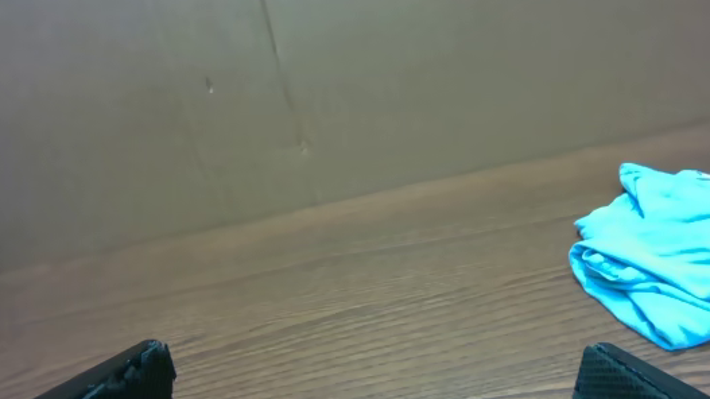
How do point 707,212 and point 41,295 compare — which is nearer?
point 707,212

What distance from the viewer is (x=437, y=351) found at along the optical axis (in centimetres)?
33.6

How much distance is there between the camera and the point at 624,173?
0.45 meters

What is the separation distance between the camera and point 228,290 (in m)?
0.49

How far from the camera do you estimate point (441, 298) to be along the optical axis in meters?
0.39

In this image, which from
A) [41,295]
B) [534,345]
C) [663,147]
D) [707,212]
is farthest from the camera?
[41,295]

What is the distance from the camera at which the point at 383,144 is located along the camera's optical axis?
0.61m

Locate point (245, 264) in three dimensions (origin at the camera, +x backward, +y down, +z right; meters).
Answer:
(-0.540, 0.080, -0.132)

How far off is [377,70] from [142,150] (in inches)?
13.75

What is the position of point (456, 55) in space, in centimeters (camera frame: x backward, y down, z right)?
(-56.1, -18.5, 13.1)

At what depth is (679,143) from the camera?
0.54m

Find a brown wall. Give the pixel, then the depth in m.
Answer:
[352, 72], 0.575 m

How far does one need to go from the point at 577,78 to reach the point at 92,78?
2.107 ft

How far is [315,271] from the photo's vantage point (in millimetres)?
486

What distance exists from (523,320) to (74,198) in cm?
64.5

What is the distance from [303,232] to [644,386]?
52.3 centimetres

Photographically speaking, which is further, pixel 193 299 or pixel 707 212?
pixel 193 299

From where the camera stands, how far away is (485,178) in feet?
1.92
